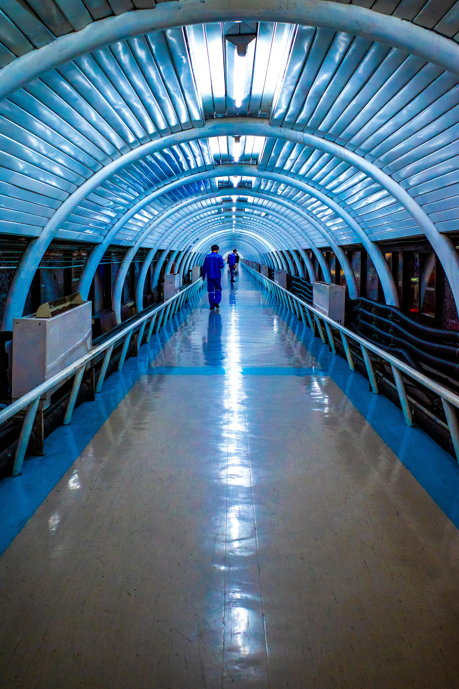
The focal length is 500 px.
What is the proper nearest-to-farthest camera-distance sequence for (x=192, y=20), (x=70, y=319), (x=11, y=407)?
(x=11, y=407)
(x=192, y=20)
(x=70, y=319)

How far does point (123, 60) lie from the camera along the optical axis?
5387 millimetres

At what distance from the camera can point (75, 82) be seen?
533 centimetres

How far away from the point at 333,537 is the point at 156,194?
993 cm

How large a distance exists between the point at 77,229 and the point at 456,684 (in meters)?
9.08

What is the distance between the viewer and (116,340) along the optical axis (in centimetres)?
625

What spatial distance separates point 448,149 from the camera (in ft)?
19.0

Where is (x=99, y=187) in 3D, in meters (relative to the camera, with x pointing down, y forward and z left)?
(-2.77, 8.78, 2.31)

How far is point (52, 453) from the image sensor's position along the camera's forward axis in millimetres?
4211

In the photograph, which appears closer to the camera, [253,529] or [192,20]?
[253,529]

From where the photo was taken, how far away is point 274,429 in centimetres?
480

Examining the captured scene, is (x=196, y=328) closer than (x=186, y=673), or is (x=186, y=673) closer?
(x=186, y=673)

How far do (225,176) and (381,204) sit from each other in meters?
4.50

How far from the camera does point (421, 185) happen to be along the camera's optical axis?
272 inches

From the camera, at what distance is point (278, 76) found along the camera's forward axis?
6.23 metres

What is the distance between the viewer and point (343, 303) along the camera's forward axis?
9133mm

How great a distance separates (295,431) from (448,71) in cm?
359

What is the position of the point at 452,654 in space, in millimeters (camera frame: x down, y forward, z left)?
(1286, 2061, -927)

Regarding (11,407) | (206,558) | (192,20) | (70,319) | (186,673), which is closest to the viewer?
(186,673)

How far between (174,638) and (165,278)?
14.4 m

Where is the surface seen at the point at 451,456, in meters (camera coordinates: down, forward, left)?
(0.93, 4.14, -1.85)

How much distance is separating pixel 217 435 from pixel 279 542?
1.83 meters

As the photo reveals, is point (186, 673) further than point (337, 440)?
No
